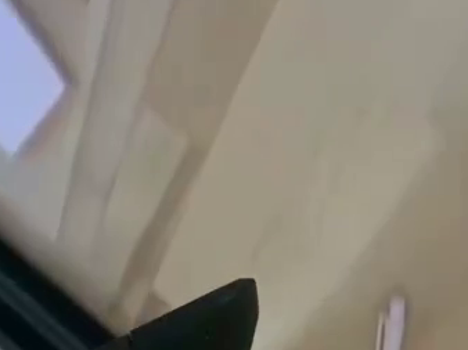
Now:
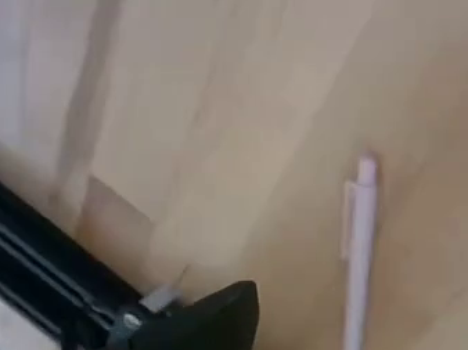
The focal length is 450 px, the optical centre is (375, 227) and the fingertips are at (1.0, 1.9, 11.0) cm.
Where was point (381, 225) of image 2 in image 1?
out of view
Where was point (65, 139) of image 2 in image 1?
[132, 261]
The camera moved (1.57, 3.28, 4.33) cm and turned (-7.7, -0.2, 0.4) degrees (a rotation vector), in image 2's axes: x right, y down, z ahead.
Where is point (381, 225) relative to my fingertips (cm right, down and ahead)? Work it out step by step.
Same point in image 1: out of view, so can't triangulate
Depth: about 19.8 cm
Right of the camera = (x - centre x) * depth / focal length = (381 - 375) * 19.8 / 450 = 0.3 cm
Down from the camera = (y - centre y) * depth / focal length = (225 - 227) * 19.8 / 450 = -0.1 cm
Offset = (right, down, depth) - fingertips = (0.3, -0.1, 19.8) - (1.0, 1.9, 11.0) = (-0.7, -2.0, 8.8) cm
Would the fingertips close on that exact spot? no
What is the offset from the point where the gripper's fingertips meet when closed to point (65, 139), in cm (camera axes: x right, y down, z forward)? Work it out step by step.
Same point in image 1: (132, 261)
Lens distortion: small
Corrected for the turn = (132, 261) rotated by (7.7, 0.2, -0.4) degrees = (134, 202)
Disparity in x = 134 - 65 = 69 px
Pixels from centre = 134 - 375 = -241 px
Depth = (focal length * move right - pixels from centre * move ahead) / disparity = (450 * 1.57 - (-241) * 4.33) / 69 = (706.5 - (-1043.53)) / 69 = 1750.03 / 69 = 25.4 cm
Right of the camera: about -17.7 cm
Down from the camera: about -5.1 cm
Offset = (right, down, depth) - fingertips = (-17.7, -5.1, 25.4) - (1.0, 1.9, 11.0) = (-18.7, -7.0, 14.4) cm
Would the fingertips close on that exact spot? no
